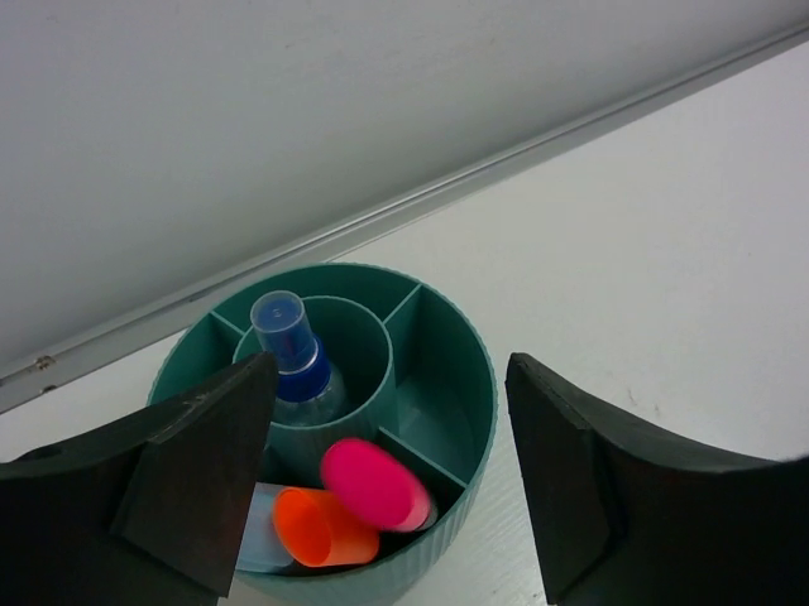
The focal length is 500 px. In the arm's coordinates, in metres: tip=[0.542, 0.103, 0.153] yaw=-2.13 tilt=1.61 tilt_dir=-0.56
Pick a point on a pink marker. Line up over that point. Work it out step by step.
Pink marker: pixel (377, 489)
Where the gripper would land: (401, 458)
Error right in the image ≈ -0.005 m
Error up in the image ≈ -0.027 m
Image right, in the arm's axes = (cos(yaw), sin(yaw)) = (cos(-2.13), sin(-2.13)) = (-0.531, -0.848)
Image up, in the arm's axes = (-sin(yaw), cos(yaw)) = (0.848, -0.531)
Move = error right · image right + error up · image up = -0.005 · (-0.531, -0.848) + (-0.027) · (0.848, -0.531) = (-0.020, 0.019) m
Target = tip + move = (0.542, 0.103) + (-0.020, 0.019) = (0.522, 0.122) m
Distance to move = √((-0.020)² + 0.019²) = 0.028 m
Lined up before moving (within 0.02 m)? 0.028 ≥ 0.02, so no
